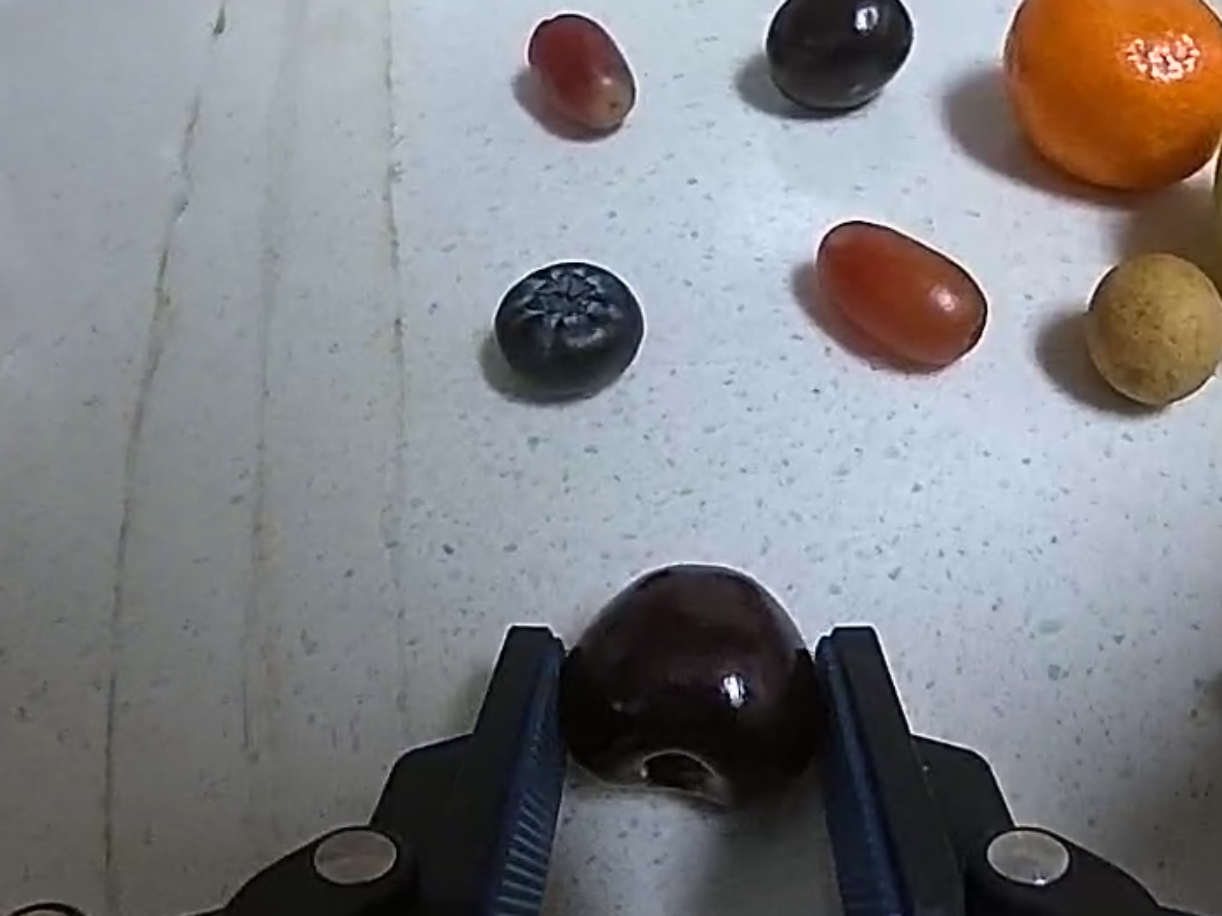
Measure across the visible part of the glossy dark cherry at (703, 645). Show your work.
Real span ~ 2.6 cm
Opposite edges: (672, 791), (721, 567)
Apparent span = sqrt((721 - 672)**2 + (791 - 567)**2) = 229 px
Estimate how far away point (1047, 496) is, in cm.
14.6
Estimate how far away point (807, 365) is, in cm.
16.5
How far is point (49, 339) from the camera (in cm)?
18.4
